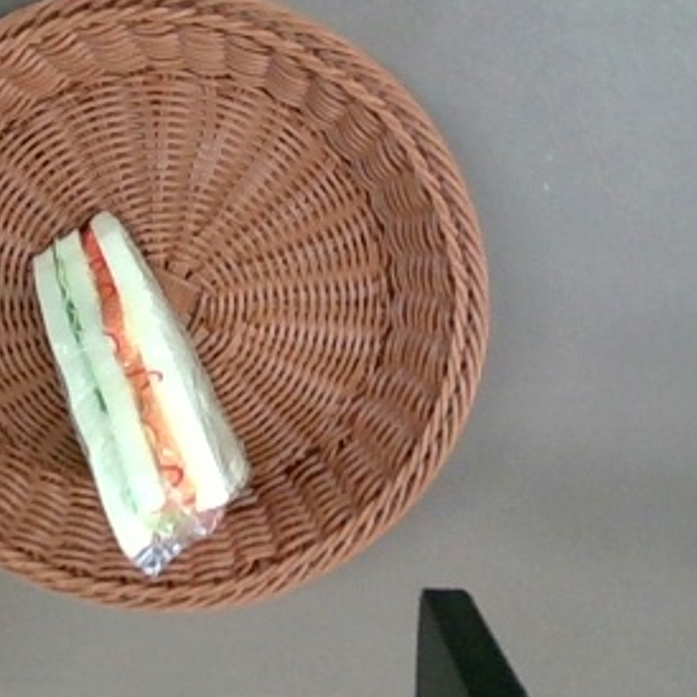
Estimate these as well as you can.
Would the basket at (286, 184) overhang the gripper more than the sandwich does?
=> Yes.
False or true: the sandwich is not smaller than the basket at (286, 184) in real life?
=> False.
